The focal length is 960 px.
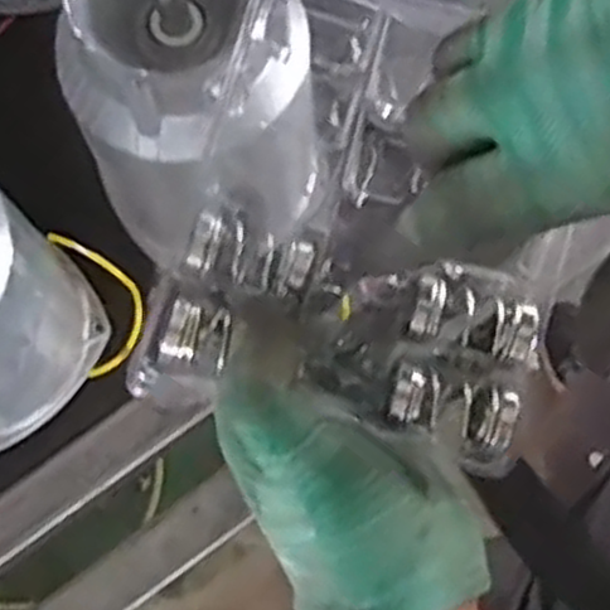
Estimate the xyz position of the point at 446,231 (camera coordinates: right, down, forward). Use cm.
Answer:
(4.0, -2.1, 27.8)

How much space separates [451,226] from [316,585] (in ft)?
0.415

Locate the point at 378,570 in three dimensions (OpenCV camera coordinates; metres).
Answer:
(0.023, 0.083, 0.307)

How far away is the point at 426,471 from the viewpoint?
347 millimetres

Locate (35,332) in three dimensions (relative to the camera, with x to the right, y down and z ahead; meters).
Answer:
(-0.136, 0.014, 0.481)

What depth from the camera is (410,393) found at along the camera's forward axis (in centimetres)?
32.5

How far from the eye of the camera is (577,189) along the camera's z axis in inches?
10.09

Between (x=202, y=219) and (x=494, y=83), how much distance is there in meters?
0.111

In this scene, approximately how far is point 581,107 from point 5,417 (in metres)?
0.392

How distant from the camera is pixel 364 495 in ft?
1.000

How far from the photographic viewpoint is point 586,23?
25.3 centimetres

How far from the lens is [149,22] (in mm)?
430

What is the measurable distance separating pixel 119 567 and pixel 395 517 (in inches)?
12.22

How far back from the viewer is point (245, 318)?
0.314 m

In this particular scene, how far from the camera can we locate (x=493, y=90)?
10.54 inches

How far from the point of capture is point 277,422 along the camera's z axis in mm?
300
